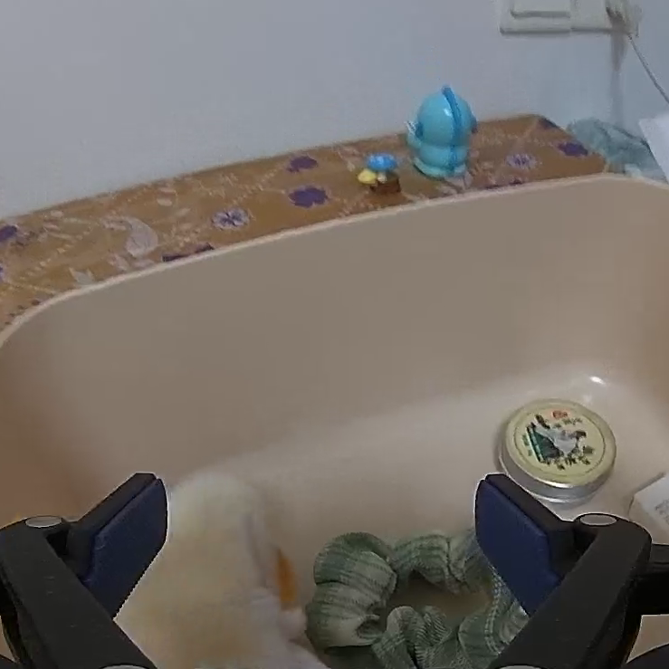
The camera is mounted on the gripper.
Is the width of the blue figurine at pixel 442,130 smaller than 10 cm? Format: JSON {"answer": true}
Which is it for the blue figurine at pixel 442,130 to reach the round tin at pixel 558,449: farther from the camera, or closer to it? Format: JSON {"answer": "closer"}
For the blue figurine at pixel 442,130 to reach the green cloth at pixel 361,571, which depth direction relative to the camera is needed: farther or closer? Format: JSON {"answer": "closer"}
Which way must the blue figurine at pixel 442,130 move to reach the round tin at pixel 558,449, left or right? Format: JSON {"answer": "right"}
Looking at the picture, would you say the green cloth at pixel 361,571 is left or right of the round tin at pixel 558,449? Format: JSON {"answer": "left"}
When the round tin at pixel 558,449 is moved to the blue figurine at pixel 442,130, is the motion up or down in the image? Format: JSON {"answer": "up"}
